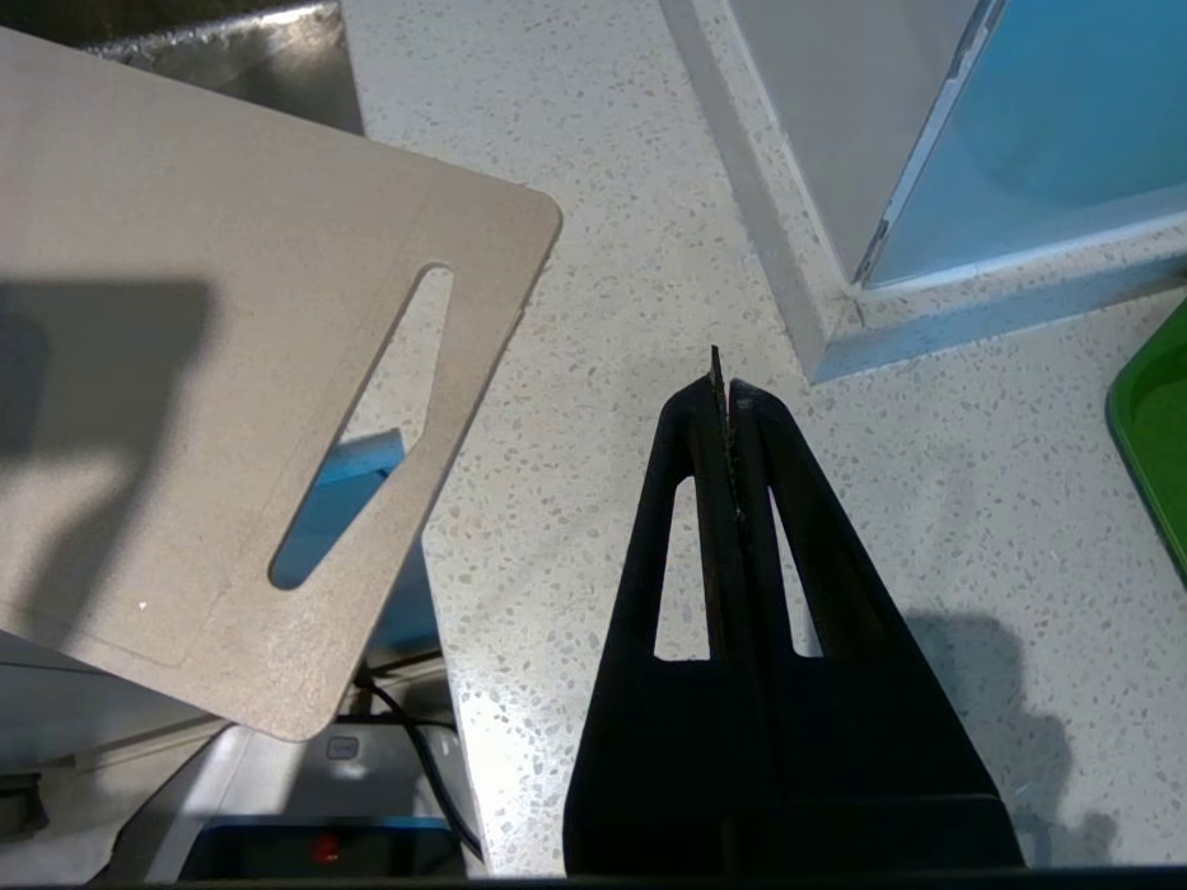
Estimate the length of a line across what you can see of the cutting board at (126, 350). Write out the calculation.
Real size ≈ 25.3 cm
Endpoints: (37, 641), (206, 92)
Size in the image = √((206 − 37)² + (641 − 92)²) = 574 px
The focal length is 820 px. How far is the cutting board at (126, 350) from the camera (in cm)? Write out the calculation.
Depth = focal length × real size / size in the image = 820 × 25.3 / 574 = 36.1 cm
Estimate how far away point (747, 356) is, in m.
0.357
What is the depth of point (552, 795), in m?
0.290
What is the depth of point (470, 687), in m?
0.305
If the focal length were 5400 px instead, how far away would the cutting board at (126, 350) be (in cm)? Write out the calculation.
Depth = focal length × real size / size in the image = 5400 × 25.3 / 574 = 238.0 cm
